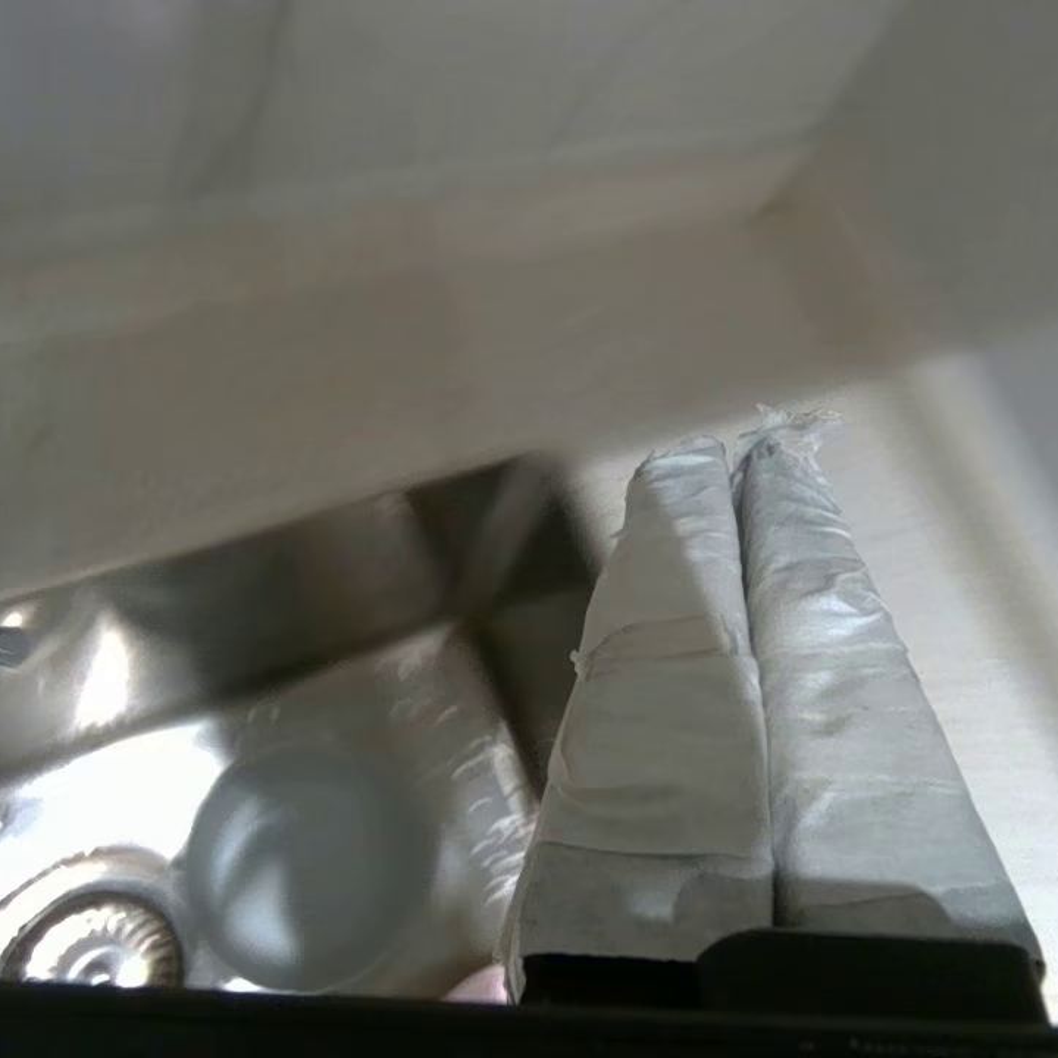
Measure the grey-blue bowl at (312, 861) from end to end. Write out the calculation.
Actual size ~ 13.2 cm
Edge pixels: (269, 750), (358, 976)
Apparent size = sqrt((358 - 269)**2 + (976 - 750)**2) = 243 px
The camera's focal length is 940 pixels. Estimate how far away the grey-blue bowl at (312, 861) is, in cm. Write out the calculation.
Distance = focal length * actual size / apparent size = 940 * 13.2 / 243 = 51.1 cm
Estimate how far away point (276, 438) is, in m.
0.354
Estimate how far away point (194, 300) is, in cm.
34.1
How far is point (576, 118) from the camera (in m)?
0.371
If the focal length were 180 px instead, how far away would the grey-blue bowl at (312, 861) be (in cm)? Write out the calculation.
Distance = focal length * actual size / apparent size = 180 * 13.2 / 243 = 9.8 cm
